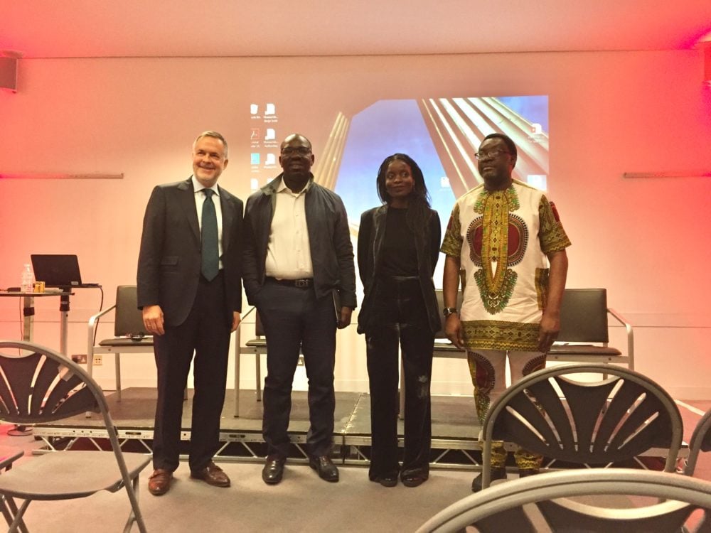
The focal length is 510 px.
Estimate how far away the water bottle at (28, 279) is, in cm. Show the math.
Opposite edges: (28, 263), (27, 292)
Physical size ≈ 22.4 cm
Size in the image = √((28 − 27)² + (292 − 263)²) = 29 px
Distance = focal length × physical size / size in the image = 510 × 22.4 / 29 = 393.9 cm
